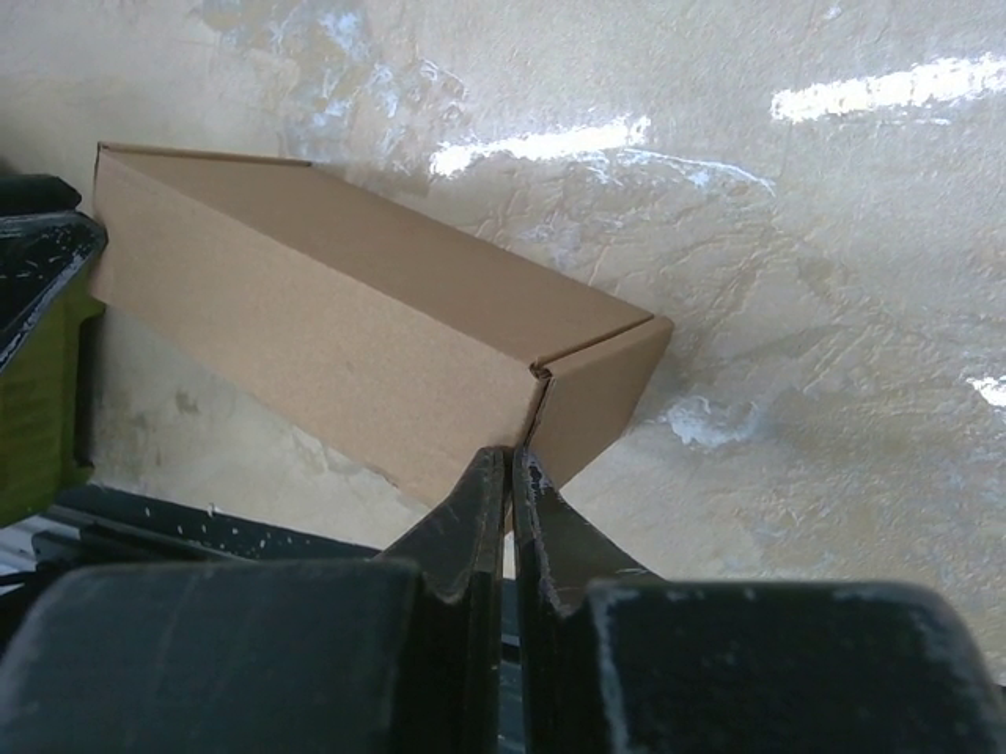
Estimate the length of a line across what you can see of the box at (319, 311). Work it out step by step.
Physical span: about 19.2 cm
Edges: (96, 214), (613, 440)
Span in pixels = sqrt((613 - 96)^2 + (440 - 214)^2) = 564 px
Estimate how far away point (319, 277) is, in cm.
16.4
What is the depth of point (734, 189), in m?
0.193
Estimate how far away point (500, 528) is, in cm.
9.7
